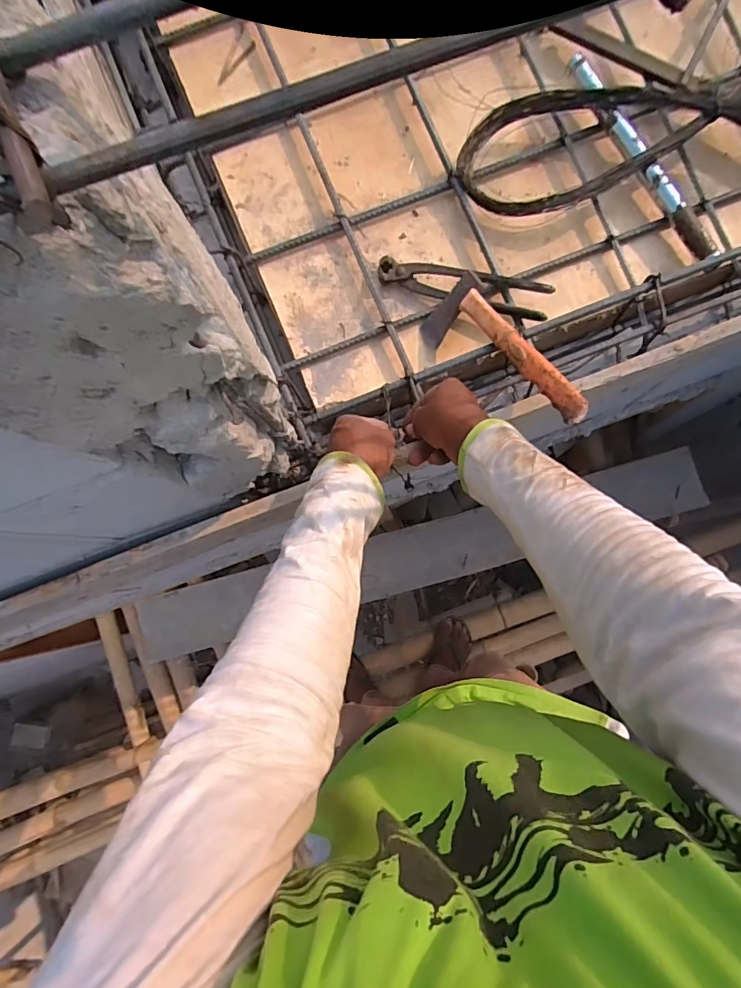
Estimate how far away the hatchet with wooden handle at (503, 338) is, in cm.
53.4
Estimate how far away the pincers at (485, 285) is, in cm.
60.6
